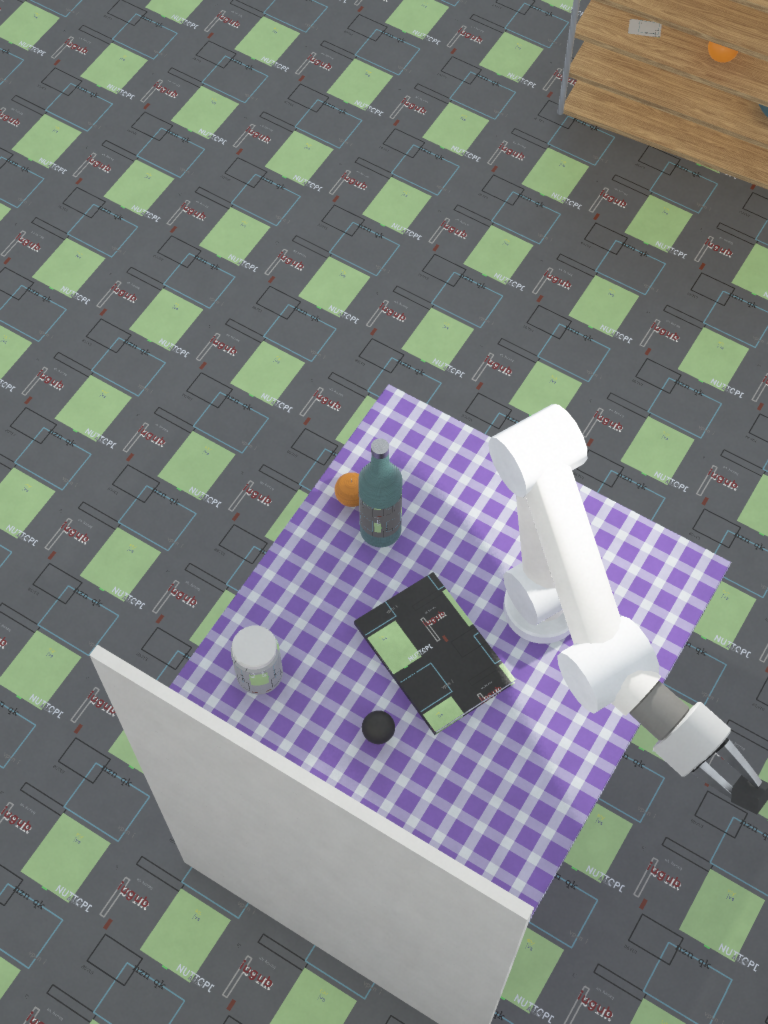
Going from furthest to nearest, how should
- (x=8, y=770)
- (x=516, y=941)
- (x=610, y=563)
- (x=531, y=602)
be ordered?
(x=8, y=770)
(x=610, y=563)
(x=531, y=602)
(x=516, y=941)

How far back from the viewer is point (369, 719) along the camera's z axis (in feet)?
8.330

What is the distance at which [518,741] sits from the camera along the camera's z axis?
8.448 ft

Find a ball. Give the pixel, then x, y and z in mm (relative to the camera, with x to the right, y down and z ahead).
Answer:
(378, 727), at (-9, 361, 2529)

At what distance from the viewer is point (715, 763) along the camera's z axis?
3.425 metres

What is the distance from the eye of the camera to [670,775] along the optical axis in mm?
3412

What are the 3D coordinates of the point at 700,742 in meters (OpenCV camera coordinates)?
(0.461, 0.336, 2.202)

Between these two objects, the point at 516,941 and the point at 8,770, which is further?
the point at 8,770

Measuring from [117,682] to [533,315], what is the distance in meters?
2.030

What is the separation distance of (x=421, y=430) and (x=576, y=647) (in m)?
0.732

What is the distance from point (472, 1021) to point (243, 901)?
2.005 ft

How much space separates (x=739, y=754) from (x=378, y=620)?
2.347ft

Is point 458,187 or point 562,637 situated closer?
point 562,637

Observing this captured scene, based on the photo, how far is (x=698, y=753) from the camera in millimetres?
2215

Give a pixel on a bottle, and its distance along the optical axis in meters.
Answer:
(380, 498), 2.580 meters

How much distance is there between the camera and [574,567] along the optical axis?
226.5cm

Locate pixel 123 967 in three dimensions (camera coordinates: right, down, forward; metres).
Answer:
(-0.554, 0.970, 3.218)

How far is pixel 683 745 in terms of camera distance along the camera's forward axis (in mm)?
2227

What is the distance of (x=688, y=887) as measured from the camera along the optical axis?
3.295m
